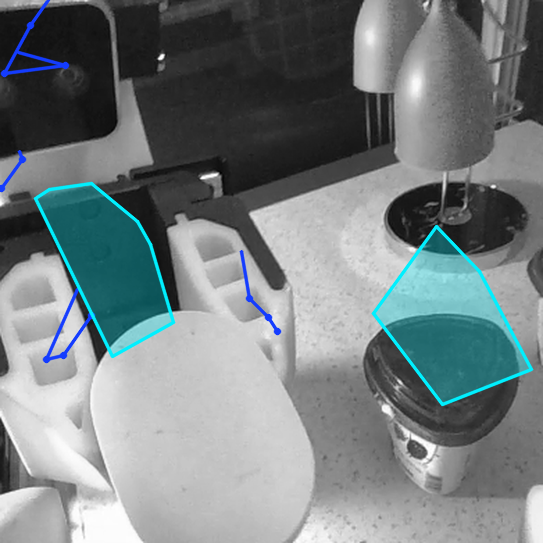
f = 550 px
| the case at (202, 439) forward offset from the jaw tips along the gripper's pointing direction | 0.022 m. |
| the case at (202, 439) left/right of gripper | Left. |
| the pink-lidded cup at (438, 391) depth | 0.329 m. |
